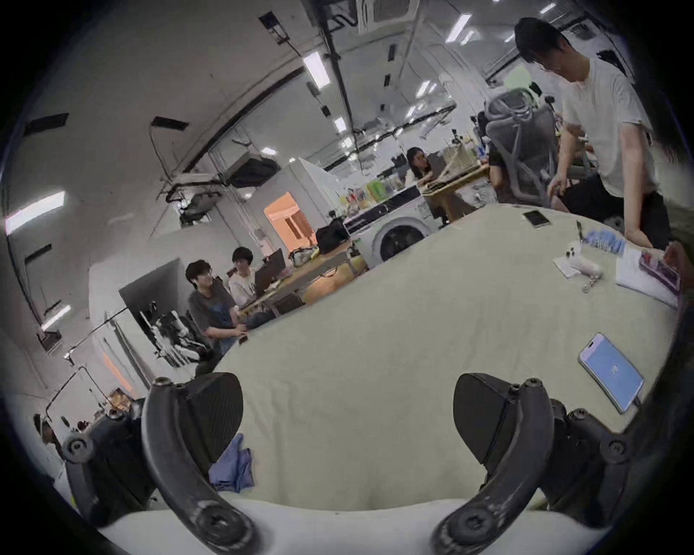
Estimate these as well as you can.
How far away does the spot at (307, 262) sit from the point where this was shot in cm?
155 centimeters

Between the spot at (177, 321) and the spot at (352, 318), which is further from where the shot was taken?
the spot at (177, 321)

Compute the depth of the spot at (325, 259) in camera coordinates. Use cm.
129 centimeters

Depth to the spot at (415, 205), please. Use cm.
130 centimeters

